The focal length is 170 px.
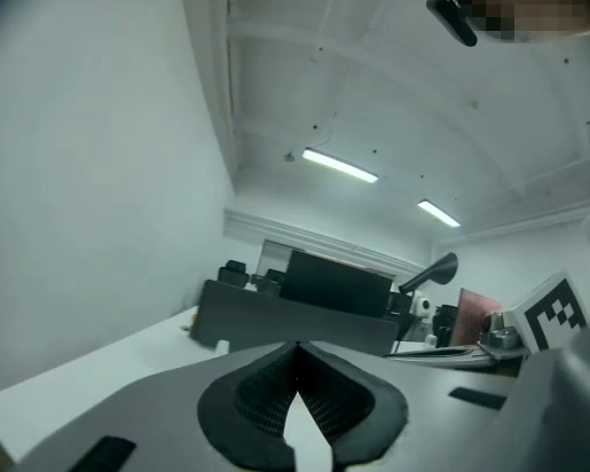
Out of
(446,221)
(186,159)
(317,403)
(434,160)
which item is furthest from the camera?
(446,221)

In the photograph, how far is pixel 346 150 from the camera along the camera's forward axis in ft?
9.811

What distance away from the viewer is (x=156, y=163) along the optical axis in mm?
1150

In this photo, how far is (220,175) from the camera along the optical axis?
2.707 m

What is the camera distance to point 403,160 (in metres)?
2.754

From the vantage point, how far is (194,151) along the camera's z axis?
1694mm

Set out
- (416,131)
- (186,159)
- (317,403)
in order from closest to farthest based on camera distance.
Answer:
(317,403) → (186,159) → (416,131)

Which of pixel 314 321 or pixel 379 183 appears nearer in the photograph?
pixel 314 321

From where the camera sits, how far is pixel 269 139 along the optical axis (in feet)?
10.396

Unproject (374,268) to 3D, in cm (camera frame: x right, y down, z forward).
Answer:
(184.3, 73.6, 375.6)

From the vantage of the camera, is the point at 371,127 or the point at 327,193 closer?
the point at 371,127

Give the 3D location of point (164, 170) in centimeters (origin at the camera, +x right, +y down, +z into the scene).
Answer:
(-113.4, -60.3, 128.1)

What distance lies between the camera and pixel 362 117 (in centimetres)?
231.2

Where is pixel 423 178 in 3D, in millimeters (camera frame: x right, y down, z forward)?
(2496, -1194, 2898)

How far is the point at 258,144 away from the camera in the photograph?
132.57 inches

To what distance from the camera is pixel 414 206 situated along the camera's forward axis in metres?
3.675

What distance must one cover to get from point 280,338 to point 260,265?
3.288 meters

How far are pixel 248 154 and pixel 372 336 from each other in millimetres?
4040

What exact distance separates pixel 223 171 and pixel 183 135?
4.668 feet

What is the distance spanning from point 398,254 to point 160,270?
4550 mm

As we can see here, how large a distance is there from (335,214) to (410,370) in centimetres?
395.5

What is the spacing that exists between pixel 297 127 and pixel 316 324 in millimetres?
3164

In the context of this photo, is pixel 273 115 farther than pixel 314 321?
Yes
